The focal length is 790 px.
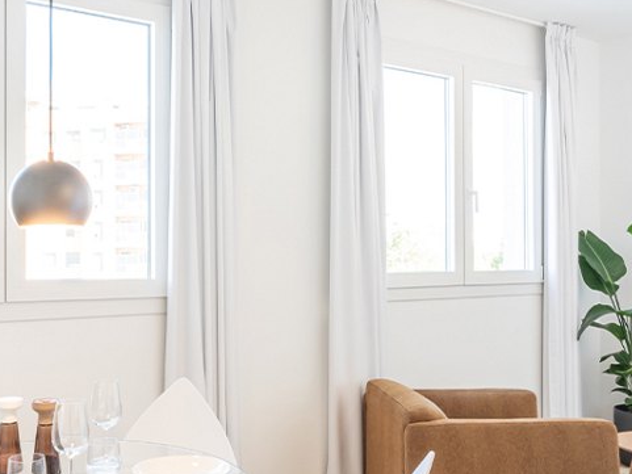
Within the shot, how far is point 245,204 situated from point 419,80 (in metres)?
1.57

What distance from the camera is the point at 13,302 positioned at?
3050 mm

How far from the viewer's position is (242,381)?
3794mm

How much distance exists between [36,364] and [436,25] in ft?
10.1

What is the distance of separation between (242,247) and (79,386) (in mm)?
1046

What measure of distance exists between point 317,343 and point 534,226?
199 cm

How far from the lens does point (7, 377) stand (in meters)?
3.02

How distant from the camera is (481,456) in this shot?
3.27m

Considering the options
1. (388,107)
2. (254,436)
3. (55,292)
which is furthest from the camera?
(388,107)

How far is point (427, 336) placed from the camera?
472 centimetres

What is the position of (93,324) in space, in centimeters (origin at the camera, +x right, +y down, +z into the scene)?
(-96, 38, 329)

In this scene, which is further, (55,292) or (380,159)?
(380,159)

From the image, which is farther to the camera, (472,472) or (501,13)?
(501,13)

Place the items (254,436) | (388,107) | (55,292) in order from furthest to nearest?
(388,107)
(254,436)
(55,292)

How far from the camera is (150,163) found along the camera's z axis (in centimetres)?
352

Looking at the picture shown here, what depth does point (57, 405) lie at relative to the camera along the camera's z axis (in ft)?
6.36

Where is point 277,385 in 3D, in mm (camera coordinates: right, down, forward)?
(-206, 744, 3945)

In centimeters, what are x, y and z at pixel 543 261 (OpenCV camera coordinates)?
(144, 17, 539)

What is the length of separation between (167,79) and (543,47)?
9.55 ft

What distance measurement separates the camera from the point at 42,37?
3258 millimetres

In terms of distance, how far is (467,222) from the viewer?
497cm

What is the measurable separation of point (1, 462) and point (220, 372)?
1615mm
